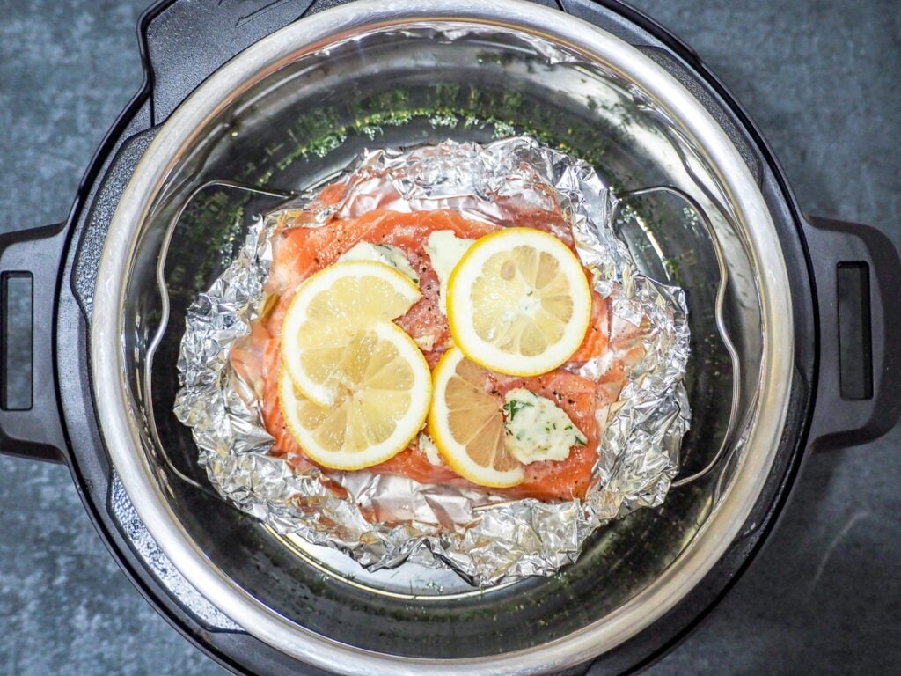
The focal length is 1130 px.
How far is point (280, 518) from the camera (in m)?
0.395
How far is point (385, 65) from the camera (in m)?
0.394
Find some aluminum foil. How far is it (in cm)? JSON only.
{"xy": [406, 501], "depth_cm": 40.6}
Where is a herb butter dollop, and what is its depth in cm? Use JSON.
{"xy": [538, 428], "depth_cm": 39.6}
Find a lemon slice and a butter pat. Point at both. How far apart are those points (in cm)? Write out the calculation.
Lemon slice: pixel (363, 401), depth: about 38.8 cm
Butter pat: pixel (445, 259), depth: about 39.7 cm
Difference across the image: about 5.7 cm
Depth difference = 39.7 - 38.8 = 0.9 cm
Total distance = sqrt(difference across the image^2 + depth difference^2) = sqrt(5.7^2 + 0.9^2) = 5.8 cm
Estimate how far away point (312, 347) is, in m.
0.388
